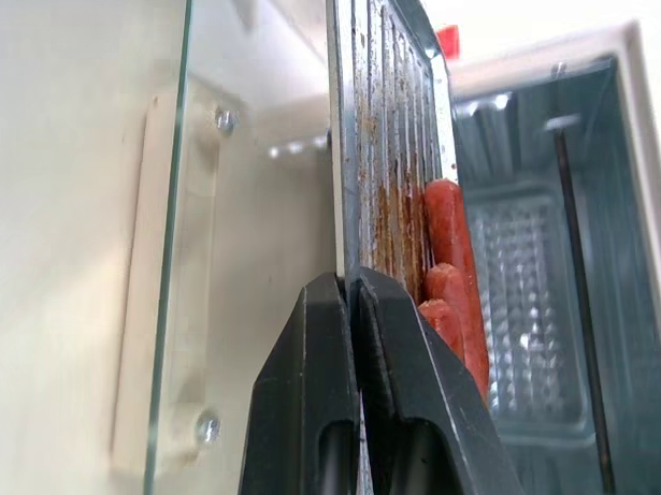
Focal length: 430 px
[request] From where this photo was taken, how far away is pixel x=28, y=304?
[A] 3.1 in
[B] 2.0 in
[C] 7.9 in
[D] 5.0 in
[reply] [D] 5.0 in
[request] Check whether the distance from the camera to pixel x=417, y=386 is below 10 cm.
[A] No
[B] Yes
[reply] [B] Yes
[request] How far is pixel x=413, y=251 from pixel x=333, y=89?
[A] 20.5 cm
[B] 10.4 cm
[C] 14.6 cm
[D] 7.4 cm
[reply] [D] 7.4 cm
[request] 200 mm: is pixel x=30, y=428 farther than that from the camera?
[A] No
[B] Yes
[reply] [A] No
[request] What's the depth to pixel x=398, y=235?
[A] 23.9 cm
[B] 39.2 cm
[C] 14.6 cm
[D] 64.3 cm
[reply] [C] 14.6 cm
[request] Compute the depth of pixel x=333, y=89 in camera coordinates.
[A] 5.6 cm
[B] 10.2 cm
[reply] [B] 10.2 cm
